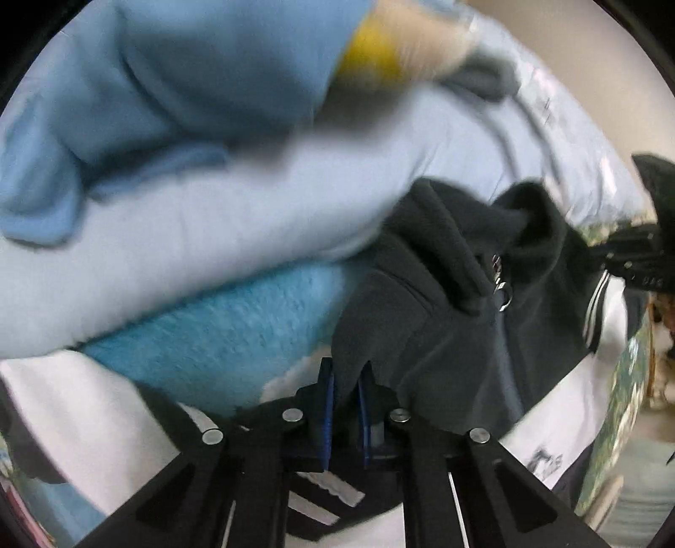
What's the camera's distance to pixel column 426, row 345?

I'd say 13.0 cm.

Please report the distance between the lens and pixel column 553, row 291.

Roughly 16.9 cm.

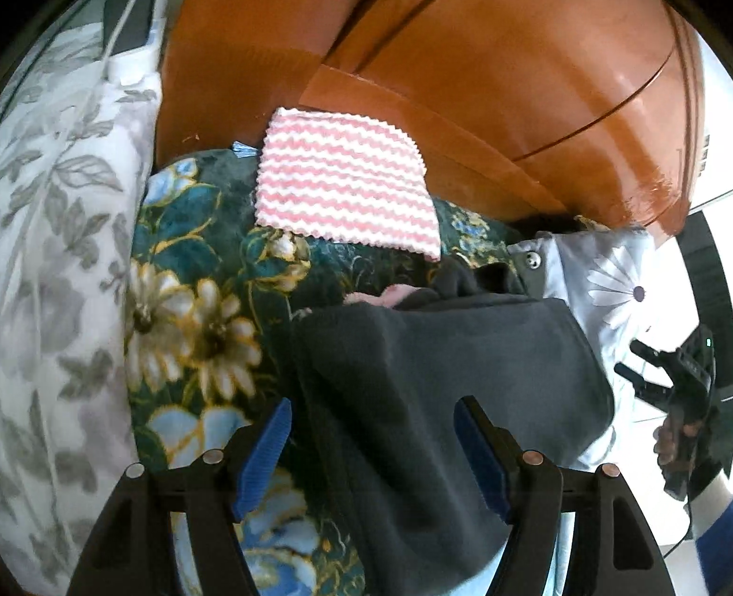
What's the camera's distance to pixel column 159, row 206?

I'd say 19.0 cm.

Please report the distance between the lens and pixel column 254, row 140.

Roughly 25.7 cm.

